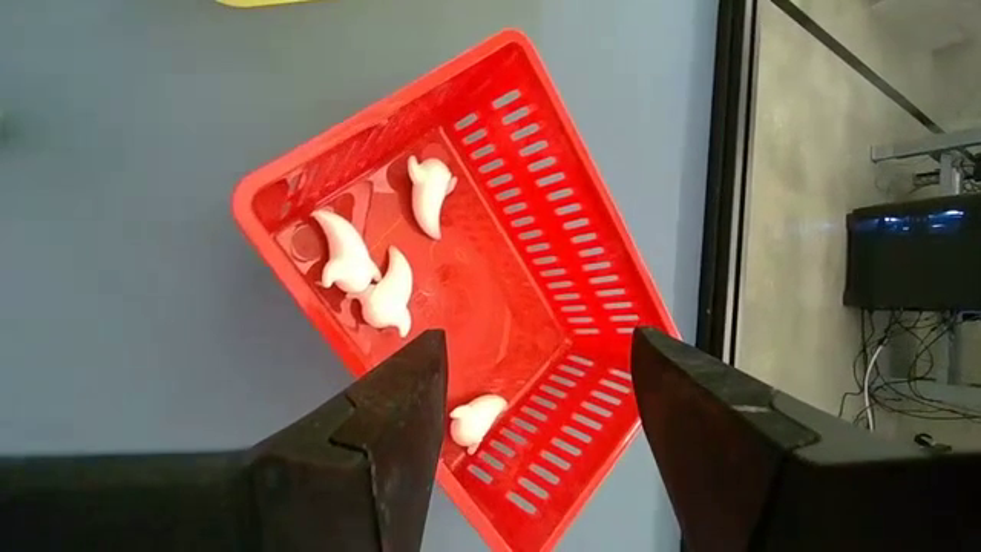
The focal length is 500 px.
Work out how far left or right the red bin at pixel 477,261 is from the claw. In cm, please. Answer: 1.6cm to the left.
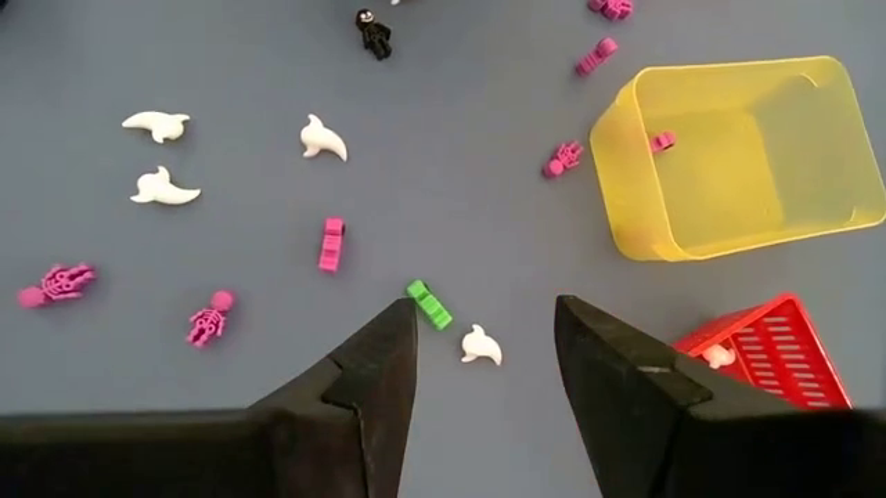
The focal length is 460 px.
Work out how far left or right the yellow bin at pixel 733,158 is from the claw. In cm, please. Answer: 23.0cm to the right.
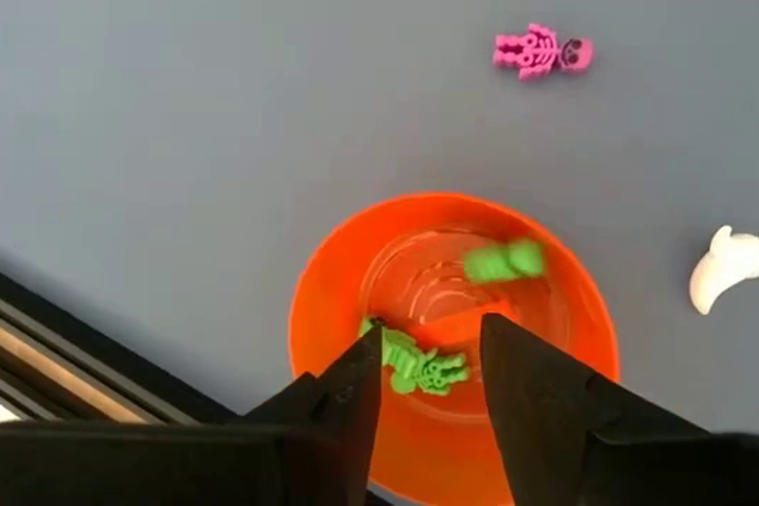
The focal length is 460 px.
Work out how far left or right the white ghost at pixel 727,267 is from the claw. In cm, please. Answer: 11.2cm to the right.
